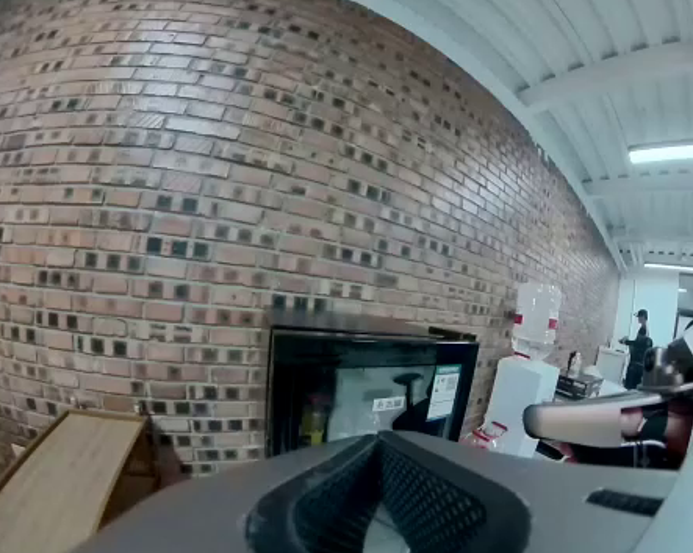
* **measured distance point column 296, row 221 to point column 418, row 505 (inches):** 29.7
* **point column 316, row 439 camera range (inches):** 12.0
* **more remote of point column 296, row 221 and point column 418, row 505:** point column 296, row 221
